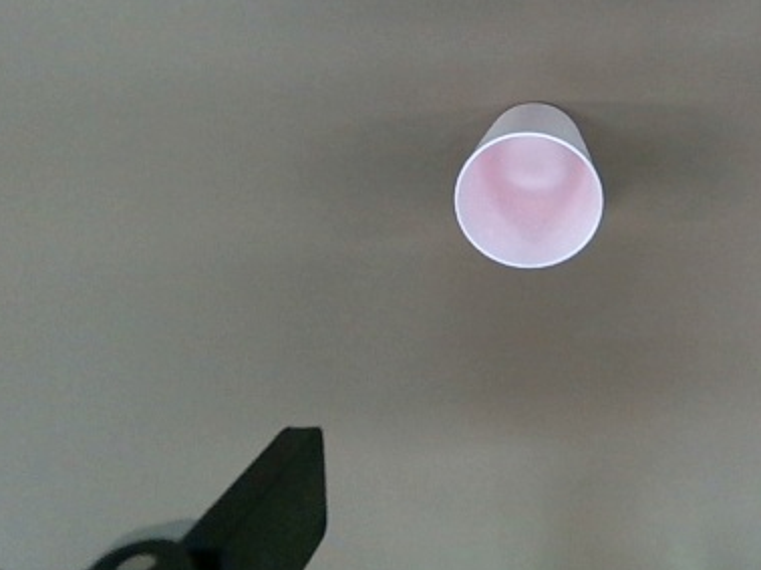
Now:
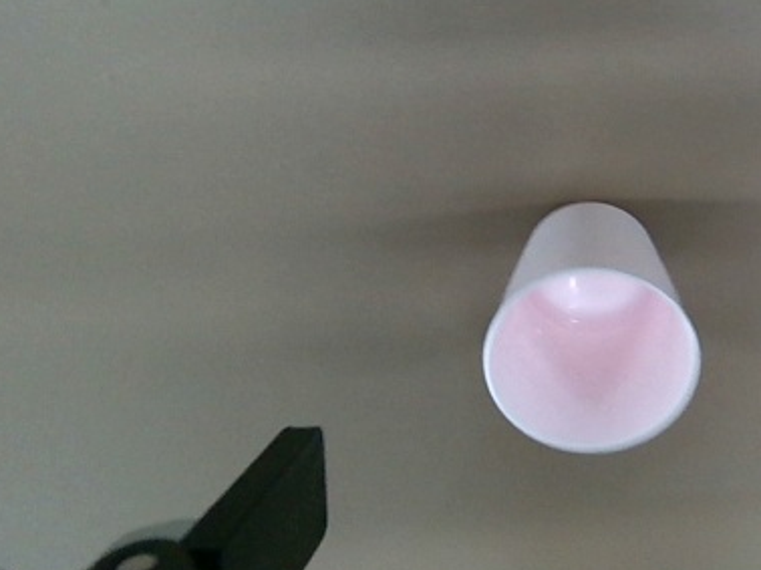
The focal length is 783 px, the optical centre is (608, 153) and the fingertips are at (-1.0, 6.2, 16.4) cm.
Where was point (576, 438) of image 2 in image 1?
[520, 260]
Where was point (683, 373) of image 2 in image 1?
[595, 216]
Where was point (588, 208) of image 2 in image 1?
[533, 107]
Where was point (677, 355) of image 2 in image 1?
[592, 204]
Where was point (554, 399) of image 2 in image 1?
[505, 236]
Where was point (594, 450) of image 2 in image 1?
[533, 267]
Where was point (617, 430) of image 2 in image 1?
[549, 256]
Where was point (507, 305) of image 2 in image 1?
[471, 164]
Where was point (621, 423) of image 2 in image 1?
[552, 252]
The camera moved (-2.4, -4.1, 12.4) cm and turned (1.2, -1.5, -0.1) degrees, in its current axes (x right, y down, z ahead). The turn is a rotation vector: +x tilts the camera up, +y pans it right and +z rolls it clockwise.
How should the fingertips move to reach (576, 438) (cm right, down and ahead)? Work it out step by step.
Same point in image 1: (520, 260)
Lens distortion: small
Corrected for the turn = (520, 260) rotated by (-1.2, 1.5, 0.1) degrees = (540, 276)
Shift in y = 276 - 438 = -162 px
Pixels from centre = 276 - 153 = 123 px
Depth = (focal length · move down - pixels from centre · move ahead) / shift = (783 · (-4.1) - 123 · 12.4) / (-162) = (-3210.3 - 1525.2) / (-162) = -4735.5 / (-162) = 29.2 cm
Right of the camera = (x - centre x) · depth / focal length = (576 - 608) · 29.2 / 783 = -1.2 cm
Down from the camera = (y - centre y) · depth / focal length = (438 - 153) · 29.2 / 783 = 10.6 cm
Offset = (right, down, depth) - fingertips = (-1.2, 10.6, 29.2) - (-1.0, 6.2, 16.4) = (-0.2, 4.4, 12.8) cm
Between the fingers? no
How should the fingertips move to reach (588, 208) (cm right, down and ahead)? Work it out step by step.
Same point in image 1: (533, 107)
Lens distortion: small
Corrected for the turn = (533, 107) rotated by (-1.2, 1.5, 0.1) degrees = (554, 123)
Shift in y = 123 - 208 = -85 px
Pixels from centre = 123 - 153 = -30 px
Depth = (focal length · move down - pixels from centre · move ahead) / shift = (783 · (-4.1) - (-30) · 12.4) / (-85) = (-3210.3 - (-372)) / (-85) = -2838.3 / (-85) = 33.4 cm
Right of the camera = (x - centre x) · depth / focal length = (588 - 608) · 33.4 / 783 = -0.9 cm
Down from the camera = (y - centre y) · depth / focal length = (208 - 153) · 33.4 / 783 = 2.3 cm
Offset = (right, down, depth) - fingertips = (-0.9, 2.3, 33.4) - (-1.0, 6.2, 16.4) = (0.1, -3.9, 17.0) cm
Between the fingers? no
